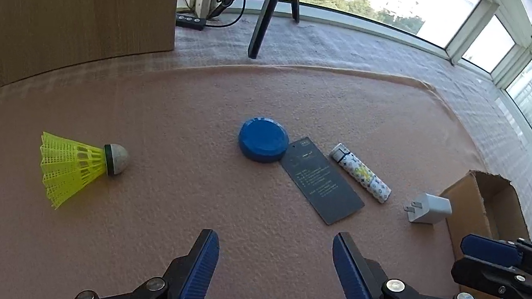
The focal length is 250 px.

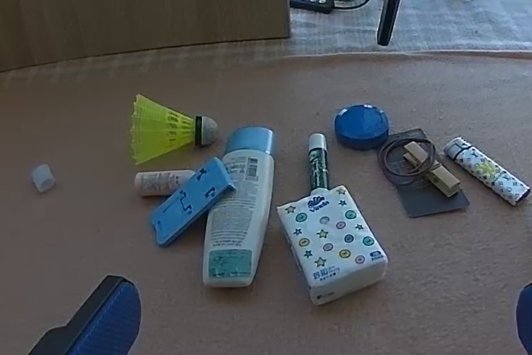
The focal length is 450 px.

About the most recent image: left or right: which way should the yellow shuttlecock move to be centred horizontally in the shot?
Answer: Right.
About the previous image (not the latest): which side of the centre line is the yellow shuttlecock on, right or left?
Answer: Left.
